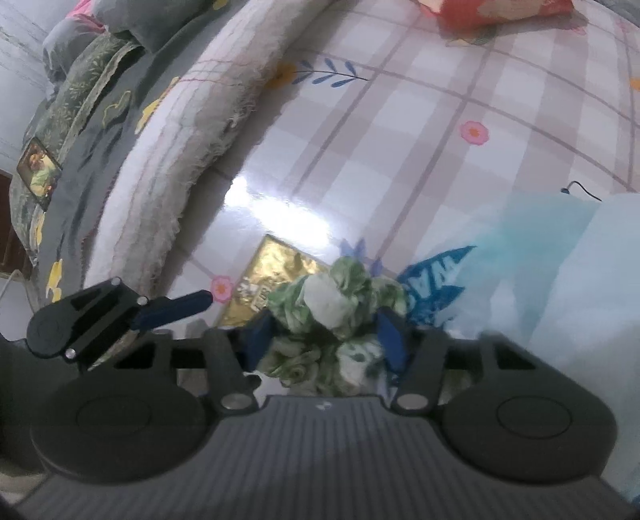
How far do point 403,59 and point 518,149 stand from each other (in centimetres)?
12.2

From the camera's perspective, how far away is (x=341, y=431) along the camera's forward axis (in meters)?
0.050

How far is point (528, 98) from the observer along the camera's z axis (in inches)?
6.78

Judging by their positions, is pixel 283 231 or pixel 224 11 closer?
pixel 283 231

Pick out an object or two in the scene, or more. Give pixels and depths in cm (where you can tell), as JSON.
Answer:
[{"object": "gold pack", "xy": [272, 268], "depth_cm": 20.1}, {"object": "floral cloth", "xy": [332, 312], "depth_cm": 11.6}, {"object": "bag", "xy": [540, 280]}]

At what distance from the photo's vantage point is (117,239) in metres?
0.188

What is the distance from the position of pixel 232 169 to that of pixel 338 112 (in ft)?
0.317

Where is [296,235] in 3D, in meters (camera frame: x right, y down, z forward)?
(-0.020, -0.011, 0.202)

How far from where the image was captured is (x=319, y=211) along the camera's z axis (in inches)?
7.91

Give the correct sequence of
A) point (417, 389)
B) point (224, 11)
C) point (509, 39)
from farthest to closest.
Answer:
point (224, 11) > point (509, 39) > point (417, 389)

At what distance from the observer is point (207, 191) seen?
0.231 m

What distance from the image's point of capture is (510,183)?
0.545ft

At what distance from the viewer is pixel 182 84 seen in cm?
19.5

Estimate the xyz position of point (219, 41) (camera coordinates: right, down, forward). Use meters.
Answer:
(-0.094, -0.186, 0.202)

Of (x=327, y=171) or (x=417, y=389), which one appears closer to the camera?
(x=417, y=389)

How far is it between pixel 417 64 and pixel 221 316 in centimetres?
25.5

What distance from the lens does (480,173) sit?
0.174m

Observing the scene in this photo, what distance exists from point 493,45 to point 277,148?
21.9 cm
